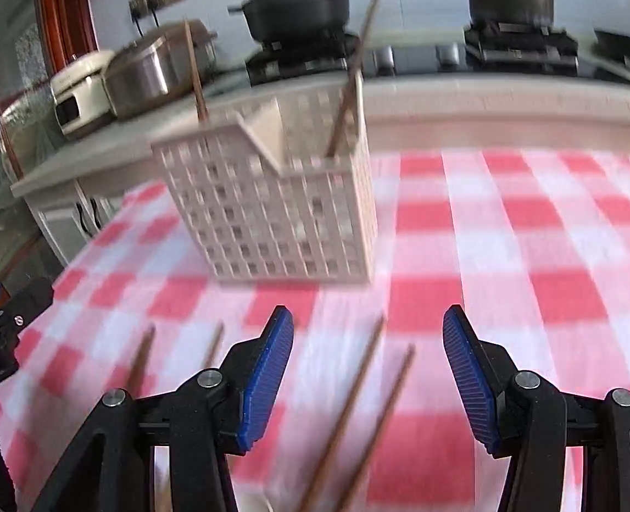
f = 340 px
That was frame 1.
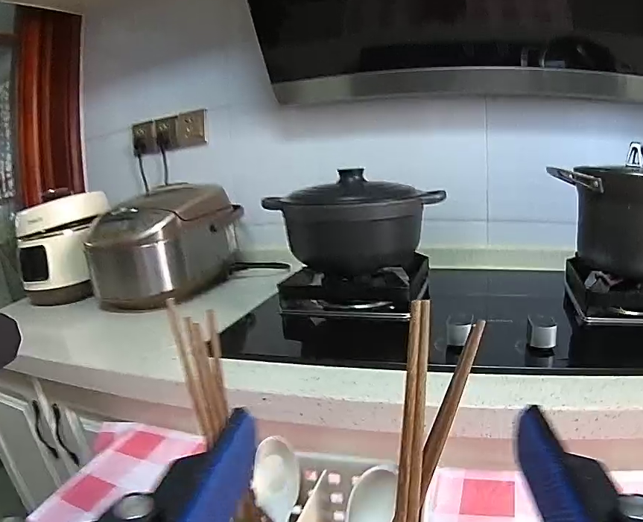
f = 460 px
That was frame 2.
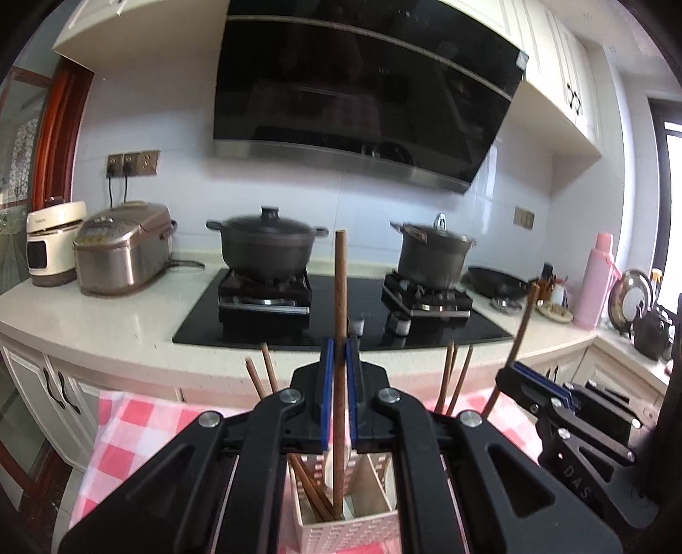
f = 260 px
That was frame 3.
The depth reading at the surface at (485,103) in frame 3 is 61.4 cm.
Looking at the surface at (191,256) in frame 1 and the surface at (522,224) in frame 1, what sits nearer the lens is the surface at (522,224) in frame 1.
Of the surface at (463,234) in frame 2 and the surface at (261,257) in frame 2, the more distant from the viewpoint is the surface at (261,257) in frame 2.
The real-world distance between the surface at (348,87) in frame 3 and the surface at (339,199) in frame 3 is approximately 40.3 cm.
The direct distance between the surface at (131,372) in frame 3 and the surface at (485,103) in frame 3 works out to 113.3 cm.
